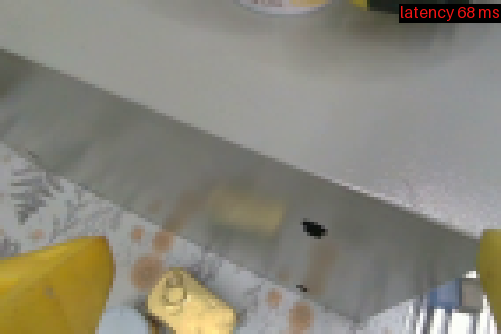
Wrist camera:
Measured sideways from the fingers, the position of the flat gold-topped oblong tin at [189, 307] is 10.8 cm to the left.
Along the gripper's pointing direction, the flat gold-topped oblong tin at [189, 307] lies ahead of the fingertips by 19.2 cm.
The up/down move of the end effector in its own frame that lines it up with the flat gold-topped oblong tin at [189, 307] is 28.1 cm down.
